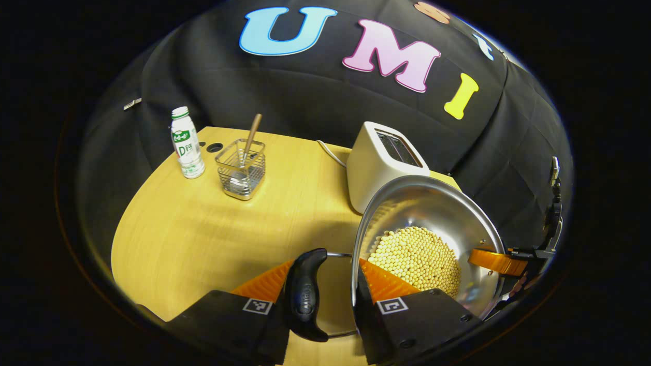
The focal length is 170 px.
How far do you reckon the steel pot near [424, 208] is from the white toaster near [380, 162]?
[A] 5.7 cm
[B] 12.0 cm
Answer: [B]
How far back from the steel pot near [424, 208] is the white toaster near [380, 162] along the optical axis?
[A] 6.6 cm
[B] 4.2 cm
Answer: [A]
distance from camera to the surface at [392, 306]?
[A] 15.5 cm
[B] 5.6 cm
[C] 25.8 cm
[D] 9.3 cm
Answer: [B]
What depth would a depth sensor at the camera report for the surface at [267, 233]?
[A] 29.2 cm
[B] 14.9 cm
[C] 7.6 cm
Answer: [A]
The surface at [330, 227] and the surface at [233, 89]: how much farther off is the second one?
[A] 13.6 cm
[B] 20.2 cm
Answer: [A]
Tell me the distance from the viewpoint to the surface at [307, 171].
[A] 45.8 cm
[B] 76.6 cm
Answer: [A]
